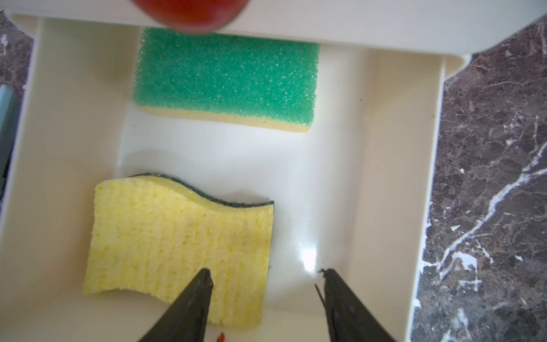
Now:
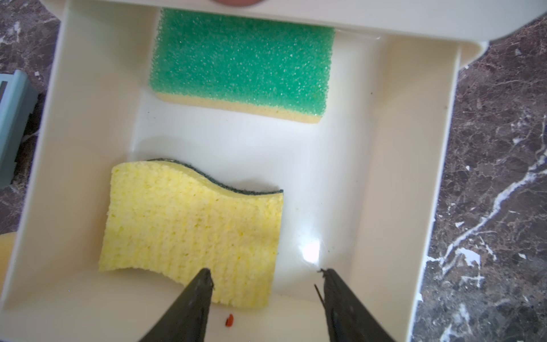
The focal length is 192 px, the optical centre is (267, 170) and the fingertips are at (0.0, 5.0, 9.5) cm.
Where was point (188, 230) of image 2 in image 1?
[175, 248]
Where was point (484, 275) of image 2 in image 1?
[481, 279]
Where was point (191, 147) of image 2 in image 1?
[178, 160]
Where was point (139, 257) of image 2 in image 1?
[126, 277]
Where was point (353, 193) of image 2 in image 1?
[346, 202]
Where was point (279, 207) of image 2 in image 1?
[269, 221]
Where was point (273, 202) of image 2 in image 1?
[263, 215]
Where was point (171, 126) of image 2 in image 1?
[158, 139]
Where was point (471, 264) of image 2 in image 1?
[468, 268]
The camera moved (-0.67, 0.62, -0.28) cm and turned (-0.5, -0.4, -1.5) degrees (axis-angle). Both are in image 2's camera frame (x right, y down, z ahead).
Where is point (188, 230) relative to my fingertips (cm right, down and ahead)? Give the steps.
Match in image 1: (175, 248)
Lens distortion: small
Corrected for the turn = (175, 248) rotated by (0.5, 0.4, 1.5) degrees = (175, 243)
Parallax in x = 175 - 188 = -13 px
Pixels from centre = 175 - 267 = -92 px
Depth = (focal length * move right - pixels from centre * move ahead) / parallax = (192 * (-0.67) - (-92) * (-0.28)) / (-13) = (-128.64 - 25.76) / (-13) = -154.4 / (-13) = 11.9 cm
Right of the camera ≈ -4.9 cm
Down from the camera ≈ 3.5 cm
From the fingertips = (right, down, depth) - fingertips = (-4.9, 3.5, 11.9) - (0.0, 5.0, 9.5) = (-4.9, -1.5, 2.4) cm
Between the fingers? no
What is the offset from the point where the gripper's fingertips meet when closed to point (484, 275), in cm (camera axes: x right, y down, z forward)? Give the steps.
Match in image 1: (481, 279)
Lens distortion: small
Corrected for the turn = (481, 279) rotated by (0.5, 0.4, 1.5) degrees = (480, 283)
Parallax in y = 283 - 275 = 8 px, too small to triangulate
Estimated depth ≈ 20.3 cm
Right of the camera ≈ 23.1 cm
Down from the camera ≈ 10.4 cm
From the fingertips = (right, down, depth) - fingertips = (23.1, 10.4, 20.3) - (0.0, 5.0, 9.5) = (23.1, 5.4, 10.8) cm
Between the fingers? no
